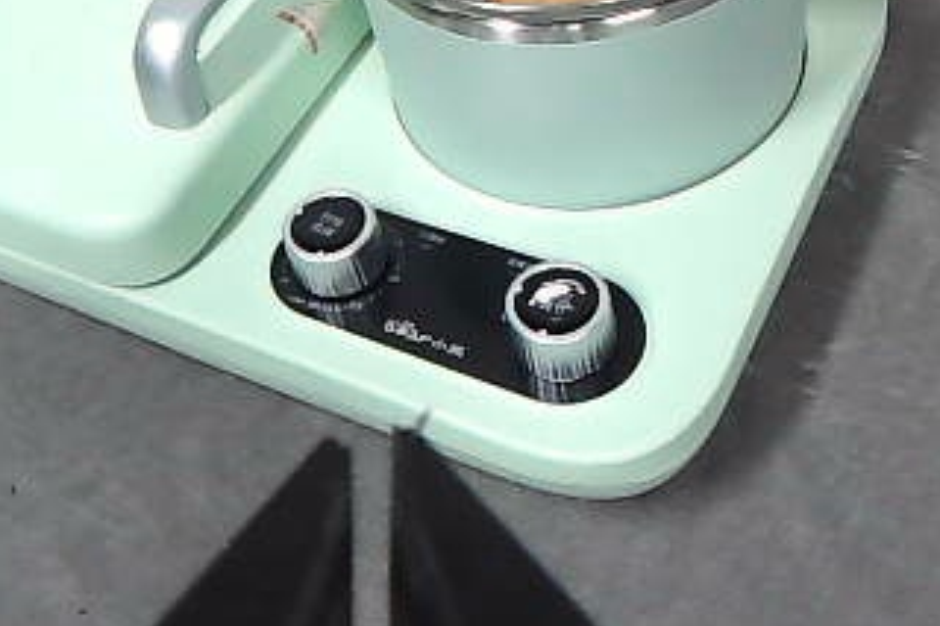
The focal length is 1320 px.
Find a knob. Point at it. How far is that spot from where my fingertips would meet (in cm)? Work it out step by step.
Where the fingertips would meet: at (374, 481), depth ≈ 12.3 cm
Knob: at (559, 313), depth ≈ 40.8 cm
Forward = object depth - fingertip depth = 40.8 - 12.3 = 28.5 cm
Right of the fingertips ≈ 5.9 cm
Down from the fingertips ≈ 1.7 cm
Straight-line distance = √(forward² + right² + down²) = √(28.5² + 5.9² + 1.7²) = 29.2 cm
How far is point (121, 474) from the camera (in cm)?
49.0
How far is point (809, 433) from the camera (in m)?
0.444
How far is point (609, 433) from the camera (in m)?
0.397
